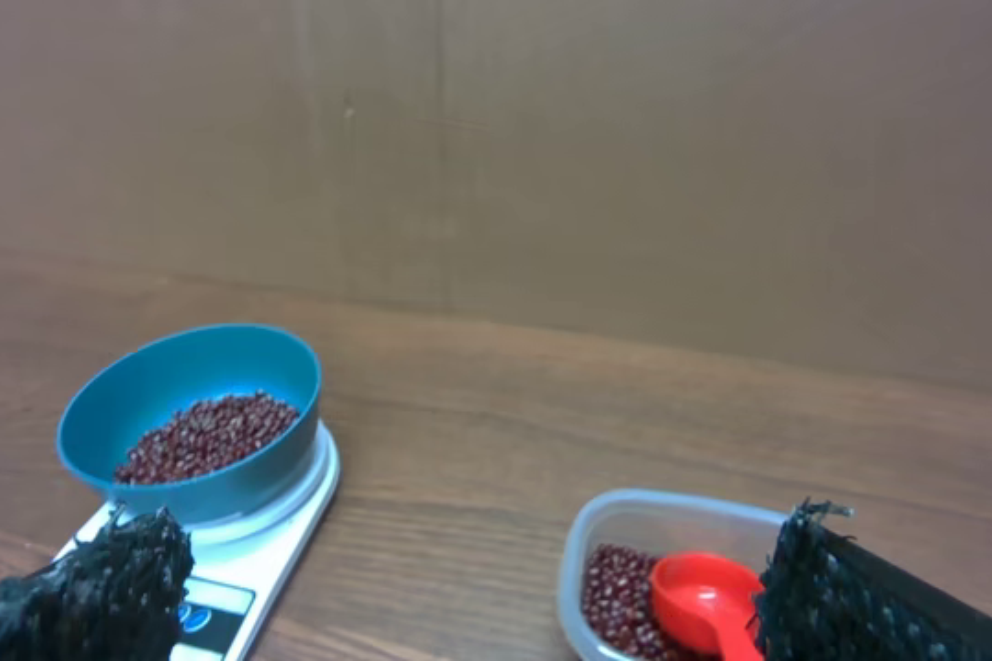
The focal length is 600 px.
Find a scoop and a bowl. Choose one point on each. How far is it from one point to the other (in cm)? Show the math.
Scoop: pixel (704, 586), depth ~ 36.7 cm
Bowl: pixel (230, 358), depth ~ 48.2 cm
Difference in the image plane ~ 36.8 cm
Depth difference = 48.2 - 36.7 = 11.5 cm
Straight-line distance = sqrt(difference in the image plane**2 + depth difference**2) = sqrt(36.8**2 + 11.5**2) = 38.6 cm
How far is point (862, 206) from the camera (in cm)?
50.7
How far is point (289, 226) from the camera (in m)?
0.679
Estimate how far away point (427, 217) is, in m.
0.626
